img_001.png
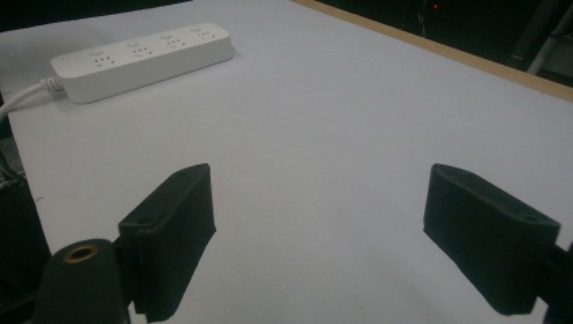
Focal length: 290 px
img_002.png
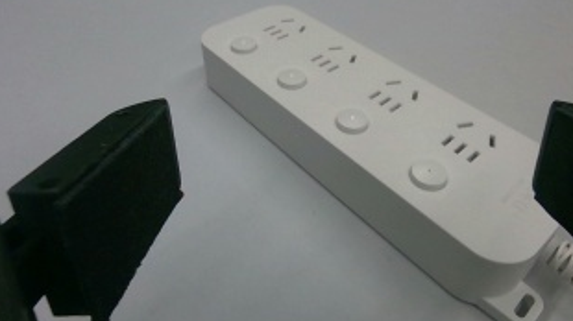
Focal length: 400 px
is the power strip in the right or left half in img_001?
Left
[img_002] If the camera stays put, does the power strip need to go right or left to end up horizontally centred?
Left
